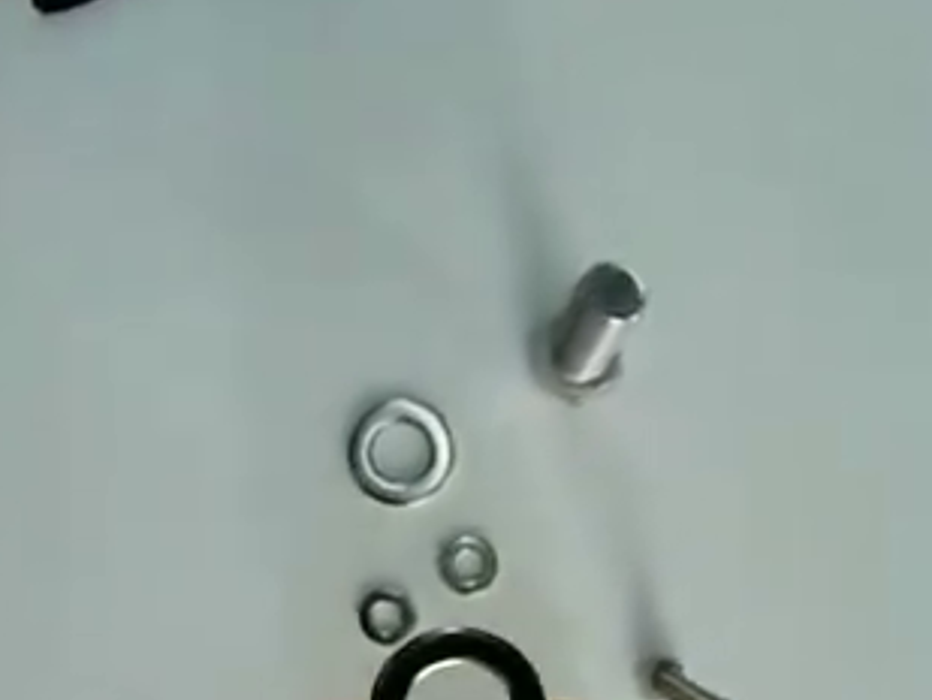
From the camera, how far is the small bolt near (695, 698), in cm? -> 16.4
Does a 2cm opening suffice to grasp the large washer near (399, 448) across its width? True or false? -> False.
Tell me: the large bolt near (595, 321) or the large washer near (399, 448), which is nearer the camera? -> large bolt
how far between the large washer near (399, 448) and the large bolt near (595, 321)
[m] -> 0.087
